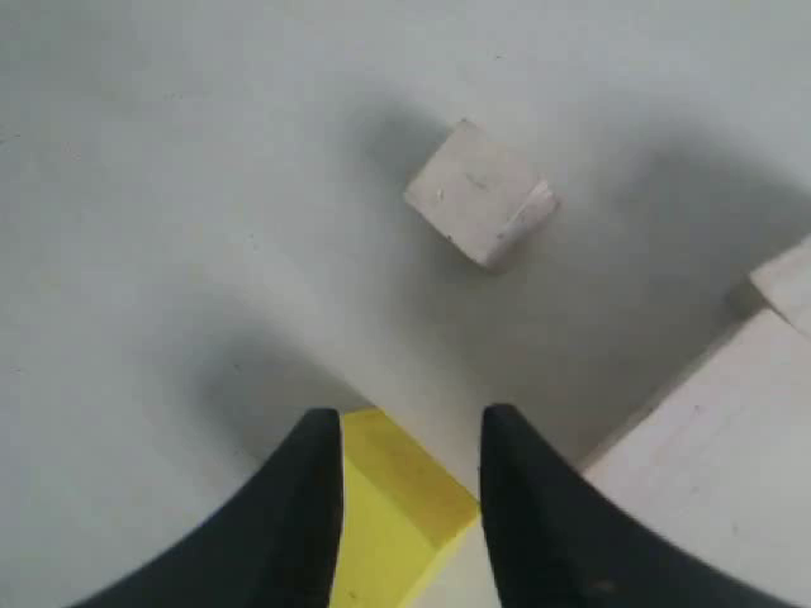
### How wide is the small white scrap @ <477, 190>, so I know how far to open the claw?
0.049 m

